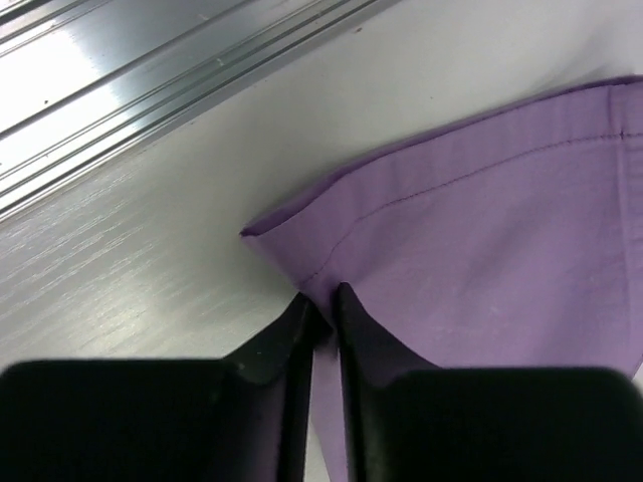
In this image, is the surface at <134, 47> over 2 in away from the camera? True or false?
True

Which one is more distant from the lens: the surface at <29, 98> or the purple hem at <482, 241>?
Looks like the purple hem at <482, 241>.

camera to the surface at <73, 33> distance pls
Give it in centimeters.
It's 10.0 cm away.

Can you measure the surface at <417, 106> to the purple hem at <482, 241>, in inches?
Estimated: 2.5 in.

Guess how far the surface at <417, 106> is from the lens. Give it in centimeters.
The camera is 14.1 cm from the surface at <417, 106>.

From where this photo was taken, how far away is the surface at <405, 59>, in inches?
Depth: 5.3 in.

